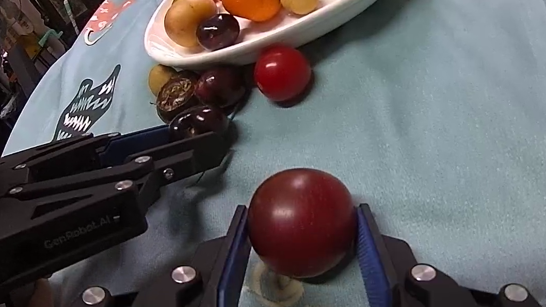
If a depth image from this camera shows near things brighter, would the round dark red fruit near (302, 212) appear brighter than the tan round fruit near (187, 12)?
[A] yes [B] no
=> A
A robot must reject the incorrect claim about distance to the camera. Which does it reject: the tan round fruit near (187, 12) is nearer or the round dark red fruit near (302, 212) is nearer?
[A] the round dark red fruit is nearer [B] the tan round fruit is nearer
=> B
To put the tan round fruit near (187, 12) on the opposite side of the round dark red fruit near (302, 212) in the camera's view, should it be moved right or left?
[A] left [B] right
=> B
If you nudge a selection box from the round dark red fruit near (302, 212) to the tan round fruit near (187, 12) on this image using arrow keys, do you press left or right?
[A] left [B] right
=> A
